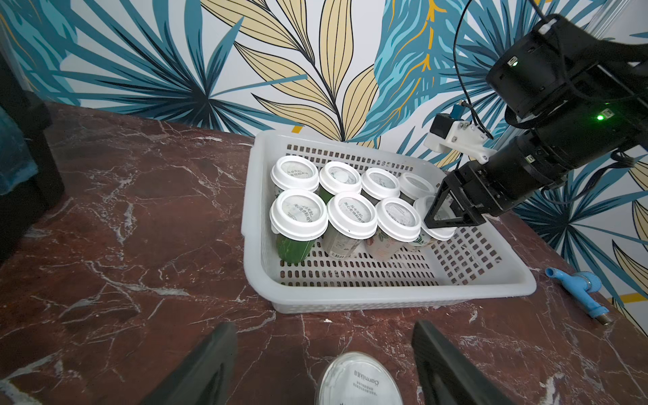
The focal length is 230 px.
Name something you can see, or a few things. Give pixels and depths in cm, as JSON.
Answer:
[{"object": "pale perforated basket", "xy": [386, 298], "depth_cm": 20.0}, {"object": "yogurt cup", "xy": [423, 207], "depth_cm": 35.8}]

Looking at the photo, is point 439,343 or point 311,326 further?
point 311,326

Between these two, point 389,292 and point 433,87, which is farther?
point 433,87

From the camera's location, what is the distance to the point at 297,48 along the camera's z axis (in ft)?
1.572

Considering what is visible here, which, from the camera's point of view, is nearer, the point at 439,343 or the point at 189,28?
the point at 439,343

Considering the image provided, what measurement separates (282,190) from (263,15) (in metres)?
0.341

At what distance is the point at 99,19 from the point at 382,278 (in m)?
0.624

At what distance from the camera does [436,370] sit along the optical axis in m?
0.077

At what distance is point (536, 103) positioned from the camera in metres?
0.224

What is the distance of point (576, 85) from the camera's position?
208 millimetres

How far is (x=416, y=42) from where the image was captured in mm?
524

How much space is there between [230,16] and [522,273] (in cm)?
60.6

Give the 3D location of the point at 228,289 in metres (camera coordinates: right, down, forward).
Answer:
(-0.112, 0.098, 0.270)

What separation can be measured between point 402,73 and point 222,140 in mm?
451

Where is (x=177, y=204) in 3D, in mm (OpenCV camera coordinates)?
(-215, 5, 336)

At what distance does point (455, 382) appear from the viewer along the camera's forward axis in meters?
0.066

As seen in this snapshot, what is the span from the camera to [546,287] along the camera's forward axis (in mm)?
454

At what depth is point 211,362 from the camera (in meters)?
0.075
